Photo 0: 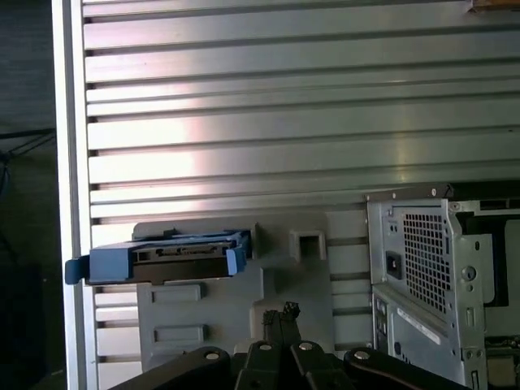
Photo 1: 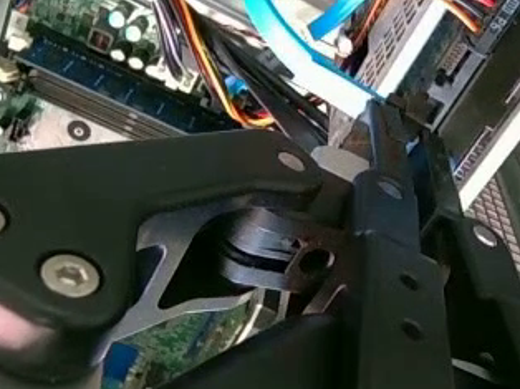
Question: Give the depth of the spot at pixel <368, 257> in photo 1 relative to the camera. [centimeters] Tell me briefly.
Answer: 9.3 centimetres, roughly.

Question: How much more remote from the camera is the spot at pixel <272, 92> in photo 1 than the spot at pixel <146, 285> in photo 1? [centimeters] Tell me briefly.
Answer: Estimated 18.1 centimetres.

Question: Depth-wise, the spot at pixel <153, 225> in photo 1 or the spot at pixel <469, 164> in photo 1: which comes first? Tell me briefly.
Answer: Going with the spot at pixel <153, 225> in photo 1.

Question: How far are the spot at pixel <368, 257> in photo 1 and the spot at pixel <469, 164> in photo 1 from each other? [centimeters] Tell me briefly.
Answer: Straight line: 11.5 centimetres.

